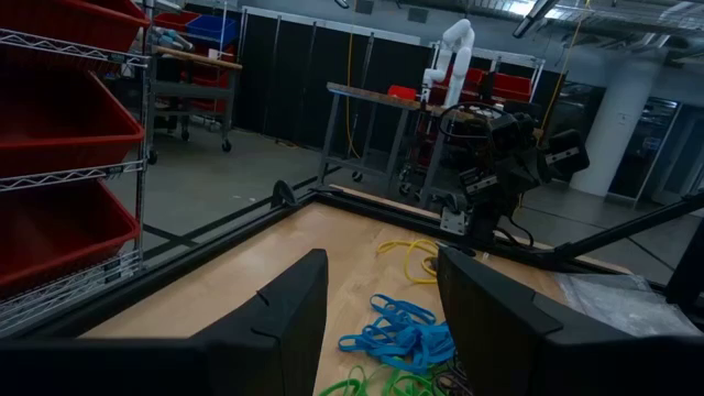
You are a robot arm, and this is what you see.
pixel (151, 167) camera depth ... 10 feet
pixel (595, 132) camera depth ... 15 feet
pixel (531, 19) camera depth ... 13 feet
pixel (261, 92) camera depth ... 16 feet
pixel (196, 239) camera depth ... 7 feet
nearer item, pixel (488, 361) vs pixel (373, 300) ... Pixel (488, 361)
